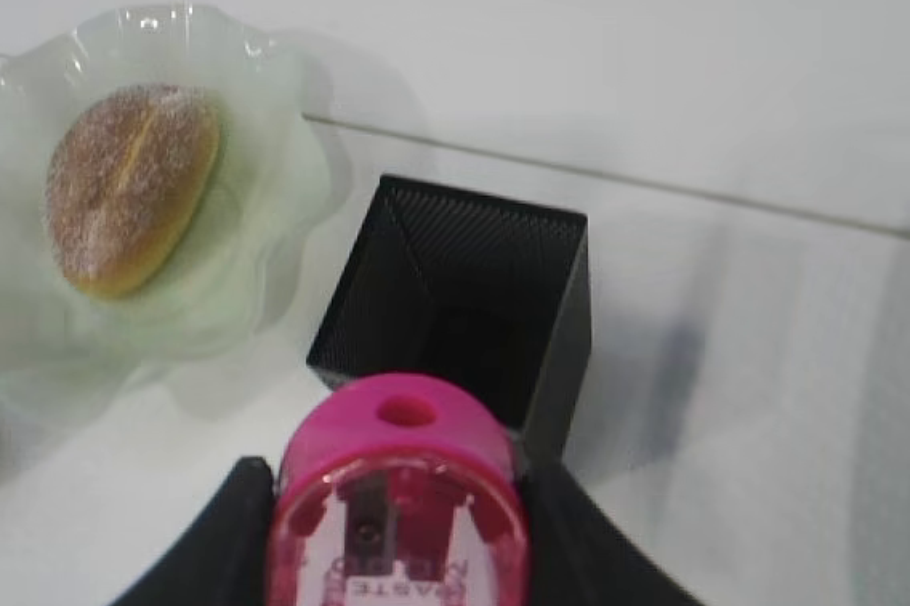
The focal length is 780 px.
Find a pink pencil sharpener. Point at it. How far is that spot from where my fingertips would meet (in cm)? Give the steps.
Where the fingertips would meet: pixel (393, 476), depth ≈ 12.1 cm
Pink pencil sharpener: pixel (399, 545), depth ≈ 10.8 cm
Ahead = object depth - fingertip depth = 10.8 - 12.1 = -1.3 cm
Right of the fingertips ≈ 0.1 cm
Down from the fingertips ≈ 0.7 cm
Straight-line distance = sqrt(ahead^2 + right^2 + down^2) = sqrt((-1.3)^2 + 0.1^2 + 0.7^2) = 1.5 cm
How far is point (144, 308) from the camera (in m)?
0.397
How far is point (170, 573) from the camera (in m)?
0.085
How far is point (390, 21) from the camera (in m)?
0.442
